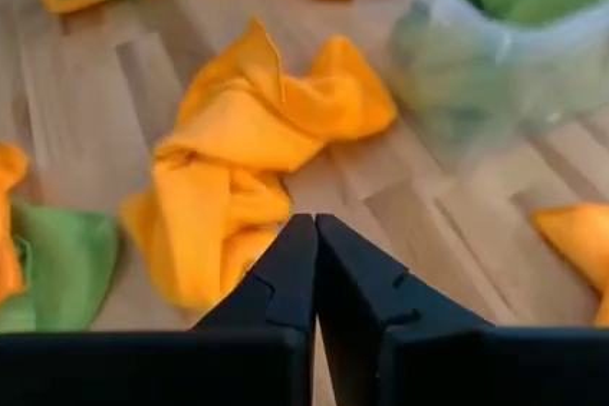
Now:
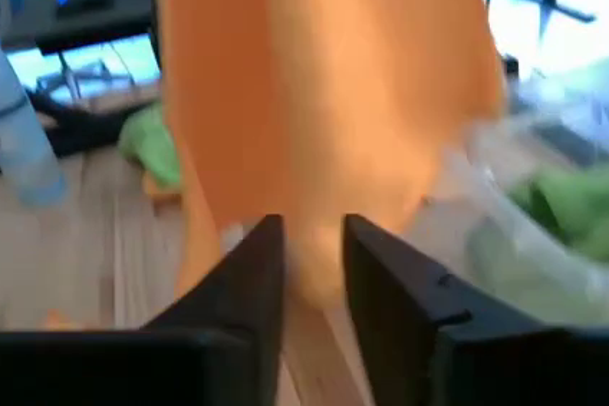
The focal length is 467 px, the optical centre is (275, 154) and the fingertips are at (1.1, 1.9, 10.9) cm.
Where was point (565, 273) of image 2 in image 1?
[478, 38]
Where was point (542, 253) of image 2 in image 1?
[457, 21]
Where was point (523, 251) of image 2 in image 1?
[439, 21]
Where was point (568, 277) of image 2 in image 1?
[481, 42]
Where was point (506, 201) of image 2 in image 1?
out of view
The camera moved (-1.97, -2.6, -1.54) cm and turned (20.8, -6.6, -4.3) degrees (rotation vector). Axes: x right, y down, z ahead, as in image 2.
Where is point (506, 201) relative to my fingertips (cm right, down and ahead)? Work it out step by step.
In image 1: out of view, so can't triangulate
Depth by eye ≈ 26.2 cm
Right of the camera = (x - centre x) * depth / focal length = (506 - 275) * 26.2 / 467 = 13.0 cm
Down from the camera = (y - centre y) * depth / focal length = (201 - 154) * 26.2 / 467 = 2.6 cm
From the fingertips = (right, down, depth) - fingertips = (13.0, 2.6, 26.2) - (1.1, 1.9, 10.9) = (11.9, 0.7, 15.3) cm
Would the fingertips close on that exact spot? no
